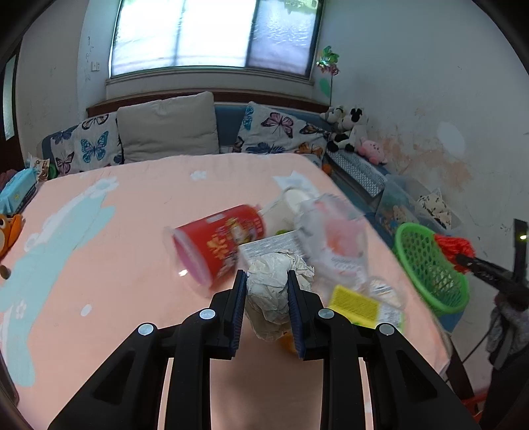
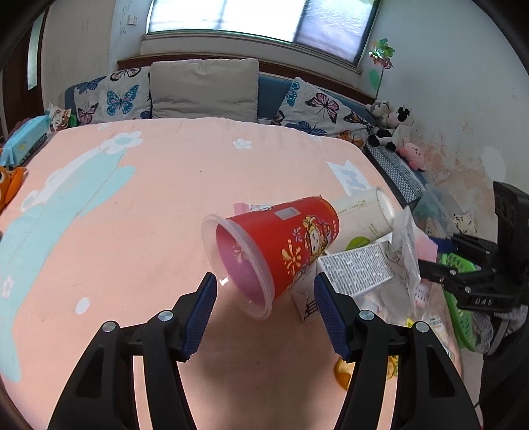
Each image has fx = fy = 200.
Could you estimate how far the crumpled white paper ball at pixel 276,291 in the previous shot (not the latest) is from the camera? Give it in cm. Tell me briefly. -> It's roughly 10.4cm from the lens.
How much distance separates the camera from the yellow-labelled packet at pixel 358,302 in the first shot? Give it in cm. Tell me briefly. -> The yellow-labelled packet at pixel 358,302 in the first shot sits about 19.6cm away.
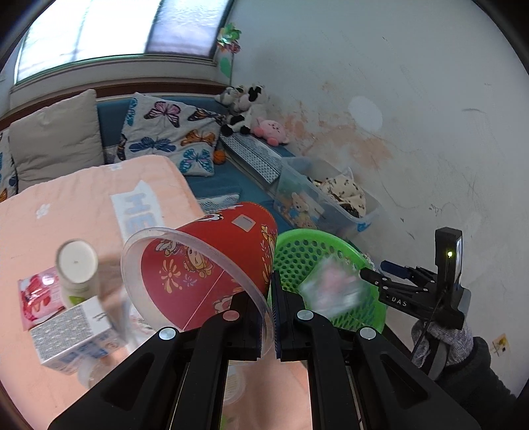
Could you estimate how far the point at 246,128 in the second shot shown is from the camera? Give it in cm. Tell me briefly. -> It's about 43.2cm away.
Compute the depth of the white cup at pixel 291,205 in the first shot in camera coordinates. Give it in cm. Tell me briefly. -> Looks like 26.0cm.
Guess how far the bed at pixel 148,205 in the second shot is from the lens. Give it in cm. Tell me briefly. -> It's 23.3cm away.
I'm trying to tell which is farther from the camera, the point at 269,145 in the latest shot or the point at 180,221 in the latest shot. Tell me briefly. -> The point at 269,145 in the latest shot is the farther one.
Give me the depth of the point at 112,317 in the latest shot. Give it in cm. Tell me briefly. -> Around 18.3cm.
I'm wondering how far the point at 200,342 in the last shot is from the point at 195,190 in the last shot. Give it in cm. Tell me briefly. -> Straight line: 92.5cm.
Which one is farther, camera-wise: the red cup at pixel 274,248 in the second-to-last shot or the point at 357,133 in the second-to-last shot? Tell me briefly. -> The farther one is the point at 357,133 in the second-to-last shot.
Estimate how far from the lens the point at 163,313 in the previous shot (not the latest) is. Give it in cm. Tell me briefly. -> 7.4cm.
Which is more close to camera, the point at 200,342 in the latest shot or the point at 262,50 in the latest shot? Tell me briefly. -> The point at 200,342 in the latest shot.
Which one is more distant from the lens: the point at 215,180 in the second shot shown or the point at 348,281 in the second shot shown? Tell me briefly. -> The more distant is the point at 215,180 in the second shot shown.
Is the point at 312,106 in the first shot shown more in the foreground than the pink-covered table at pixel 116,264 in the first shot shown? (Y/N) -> N
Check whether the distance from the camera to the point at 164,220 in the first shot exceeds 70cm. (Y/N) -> N
